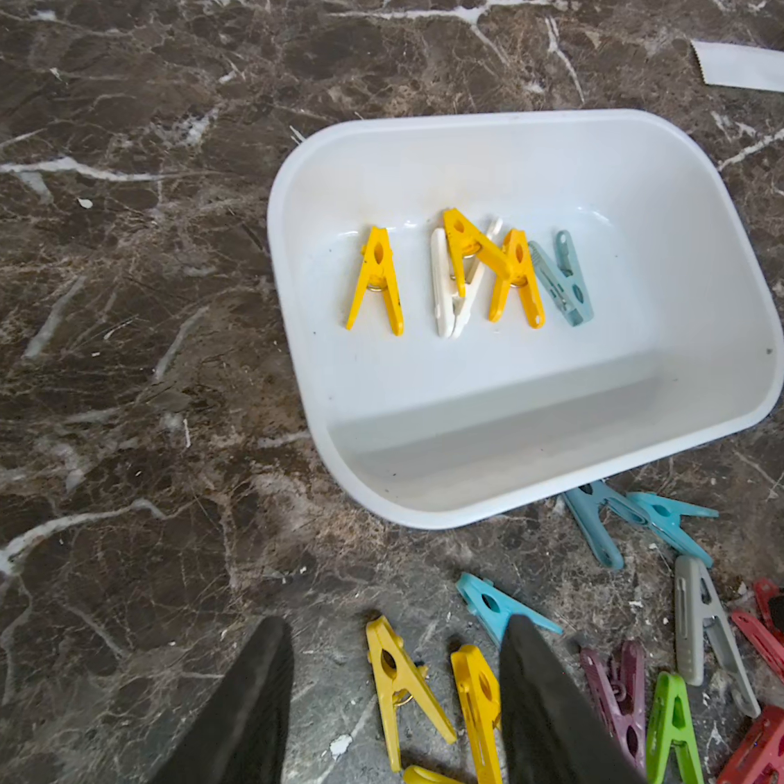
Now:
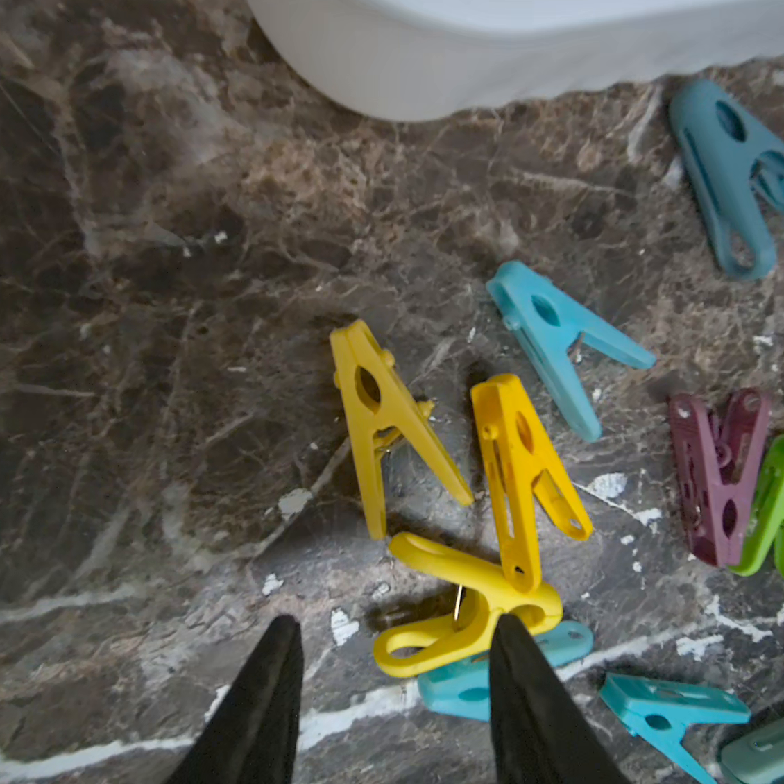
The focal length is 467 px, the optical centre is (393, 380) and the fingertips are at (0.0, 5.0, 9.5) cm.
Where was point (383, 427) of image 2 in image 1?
[398, 690]
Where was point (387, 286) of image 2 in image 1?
[396, 590]
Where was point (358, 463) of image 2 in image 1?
[383, 715]
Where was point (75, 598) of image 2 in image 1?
out of view
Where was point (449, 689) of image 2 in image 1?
out of view
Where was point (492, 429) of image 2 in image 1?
[465, 685]
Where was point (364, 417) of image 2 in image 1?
[386, 683]
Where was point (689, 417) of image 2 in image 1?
[593, 665]
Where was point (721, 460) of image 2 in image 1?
[618, 696]
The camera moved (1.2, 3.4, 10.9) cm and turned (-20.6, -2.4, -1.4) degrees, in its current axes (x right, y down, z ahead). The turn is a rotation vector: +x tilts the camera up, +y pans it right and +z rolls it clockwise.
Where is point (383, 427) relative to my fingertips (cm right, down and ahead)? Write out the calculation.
Match in image 1: (398, 690)
Lens distortion: small, but non-square pixels can throw off triangulation
Depth by eye ≈ 12.2 cm
Right of the camera = (x − centre x) × depth / focal length = (383 − 393) × 12.2 / 467 = -0.3 cm
Down from the camera = (y − centre y) × depth / focal length = (427 − 380) × 12.2 / 467 = 1.2 cm
Offset = (right, down, depth) − fingertips = (-0.3, 1.2, 12.2) − (0.0, 5.0, 9.5) = (-0.3, -3.8, 2.7) cm
Between the fingers? no
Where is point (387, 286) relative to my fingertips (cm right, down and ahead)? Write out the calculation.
Match in image 1: (396, 590)
Lens distortion: small, but non-square pixels can throw off triangulation
Depth by eye ≈ 13.2 cm
Right of the camera ≈ -0.2 cm
Down from the camera ≈ -2.5 cm
Offset = (right, down, depth) − fingertips = (-0.2, -2.5, 13.2) − (0.0, 5.0, 9.5) = (-0.2, -7.5, 3.7) cm
Between the fingers? no
